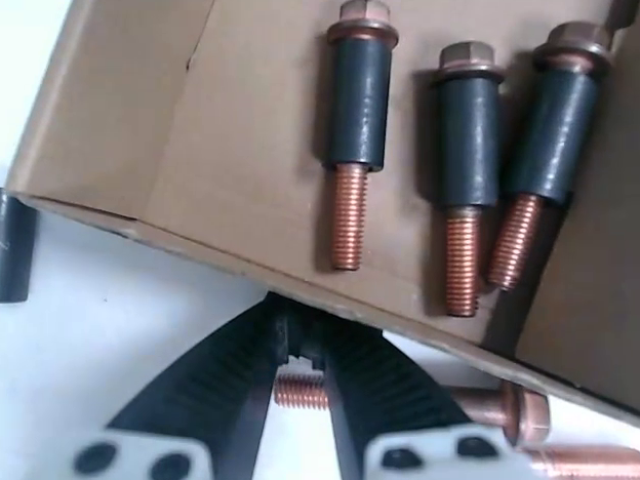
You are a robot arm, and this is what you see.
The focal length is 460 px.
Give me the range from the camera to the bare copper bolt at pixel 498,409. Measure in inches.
About 4.8 in.
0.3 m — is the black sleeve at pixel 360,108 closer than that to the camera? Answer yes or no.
Yes
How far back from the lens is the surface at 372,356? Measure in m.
About 0.108 m from the camera.
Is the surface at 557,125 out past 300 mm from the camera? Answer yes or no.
No
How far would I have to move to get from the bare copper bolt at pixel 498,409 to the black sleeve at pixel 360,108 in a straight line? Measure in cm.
Roughly 8.8 cm in a straight line.
